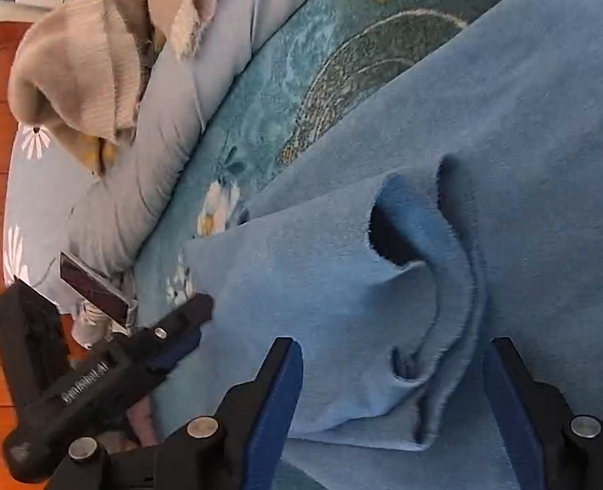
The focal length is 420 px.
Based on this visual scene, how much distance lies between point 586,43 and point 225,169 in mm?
282

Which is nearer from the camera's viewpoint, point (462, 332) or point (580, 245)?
point (580, 245)

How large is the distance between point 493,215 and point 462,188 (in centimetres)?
1.4

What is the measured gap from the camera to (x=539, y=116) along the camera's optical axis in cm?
10.3

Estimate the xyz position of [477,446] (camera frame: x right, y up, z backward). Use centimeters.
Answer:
(5.1, -6.3, -11.0)

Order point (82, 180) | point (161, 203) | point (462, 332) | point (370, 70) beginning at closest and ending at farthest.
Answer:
point (462, 332) < point (370, 70) < point (161, 203) < point (82, 180)

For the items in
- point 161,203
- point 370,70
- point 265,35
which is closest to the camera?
point 370,70

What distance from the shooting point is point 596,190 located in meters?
0.089

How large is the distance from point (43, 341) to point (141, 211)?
0.303 meters

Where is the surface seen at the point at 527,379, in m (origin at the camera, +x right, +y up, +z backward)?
(0.051, -0.032, -0.082)

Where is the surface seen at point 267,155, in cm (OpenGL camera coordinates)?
(-2.3, 5.8, -26.8)

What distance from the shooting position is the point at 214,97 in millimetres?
339

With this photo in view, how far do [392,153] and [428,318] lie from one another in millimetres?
67

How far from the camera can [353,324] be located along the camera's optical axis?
0.148 meters

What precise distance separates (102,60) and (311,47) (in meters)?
0.344

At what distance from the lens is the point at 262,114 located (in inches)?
10.90

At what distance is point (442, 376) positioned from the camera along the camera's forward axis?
0.121 meters

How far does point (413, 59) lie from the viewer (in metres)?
0.159

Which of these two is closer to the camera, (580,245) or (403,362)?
(580,245)

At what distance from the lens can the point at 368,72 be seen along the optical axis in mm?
185

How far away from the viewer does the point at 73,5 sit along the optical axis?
41.8 centimetres

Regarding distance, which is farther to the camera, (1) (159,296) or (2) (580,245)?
(1) (159,296)
